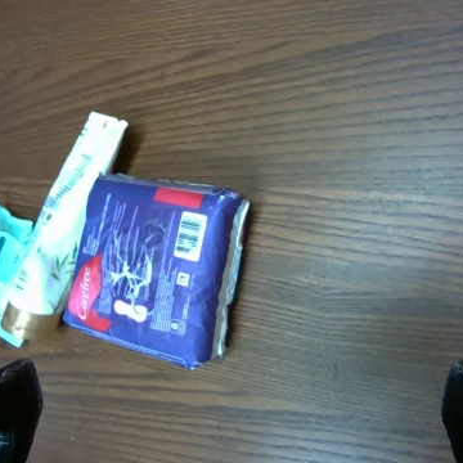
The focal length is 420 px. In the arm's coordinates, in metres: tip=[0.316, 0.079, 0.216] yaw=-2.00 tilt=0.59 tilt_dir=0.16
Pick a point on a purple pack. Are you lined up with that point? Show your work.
Purple pack: pixel (161, 239)
Going straight down, the gripper lands at: (349, 293)
Error right in the image ≈ -0.124 m
Error up in the image ≈ 0.038 m
Image right, in the arm's axes = (cos(yaw), sin(yaw)) = (cos(-2.00), sin(-2.00)) = (-0.416, -0.909)
Image up, in the arm's axes = (-sin(yaw), cos(yaw)) = (0.909, -0.416)
Move = error right * image right + error up * image up = -0.124 * (-0.416, -0.909) + 0.038 * (0.909, -0.416) = (0.086, 0.097) m
Goal = tip + move = (0.316, 0.079) + (0.086, 0.097) = (0.402, 0.176) m
Length of the move = sqrt(0.086^2 + 0.097^2) = 0.130 m
Lined up (within 0.02 m)? 0.130 >= 0.02, so no
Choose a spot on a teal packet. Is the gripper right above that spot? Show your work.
Teal packet: pixel (1, 230)
Going straight down, the gripper lands at: (349, 293)
Error right in the image ≈ -0.324 m
Error up in the image ≈ 0.050 m
Image right, in the arm's axes = (cos(yaw), sin(yaw)) = (cos(-2.00), sin(-2.00)) = (-0.416, -0.909)
Image up, in the arm's axes = (-sin(yaw), cos(yaw)) = (0.909, -0.416)
Move = error right * image right + error up * image up = -0.324 * (-0.416, -0.909) + 0.050 * (0.909, -0.416) = (0.180, 0.274) m
Goal = tip + move = (0.316, 0.079) + (0.180, 0.274) = (0.496, 0.353) m
Length of the move = sqrt(0.180^2 + 0.274^2) = 0.328 m
Lined up (within 0.02 m)? 0.328 >= 0.02, so no
